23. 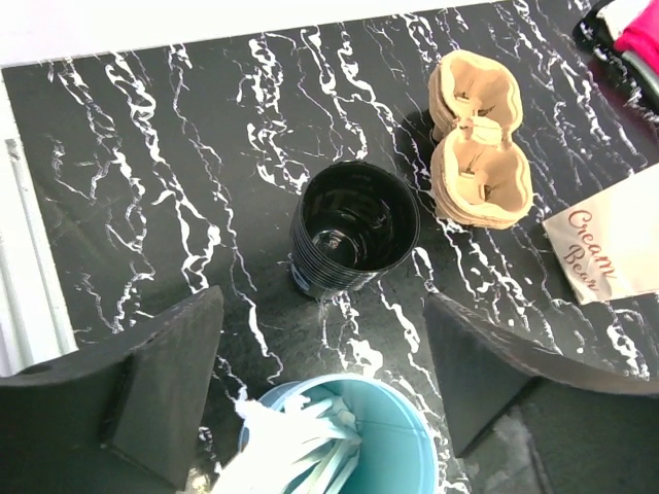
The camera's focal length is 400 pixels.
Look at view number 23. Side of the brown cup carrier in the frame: right.
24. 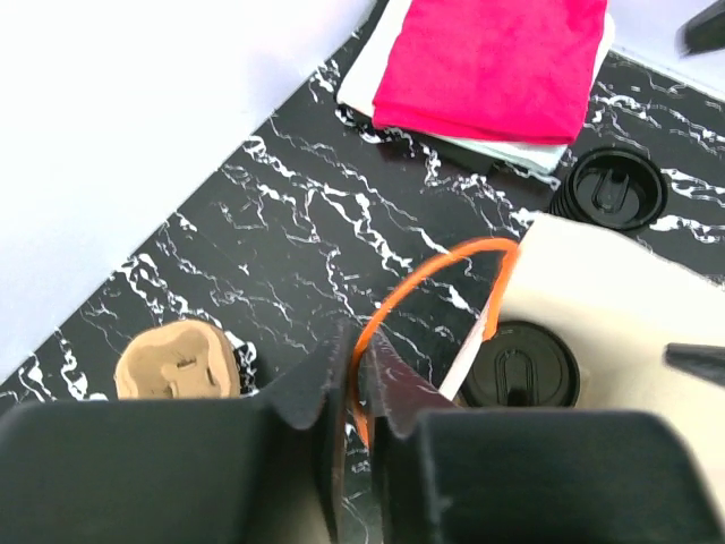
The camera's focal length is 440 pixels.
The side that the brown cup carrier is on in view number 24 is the left.
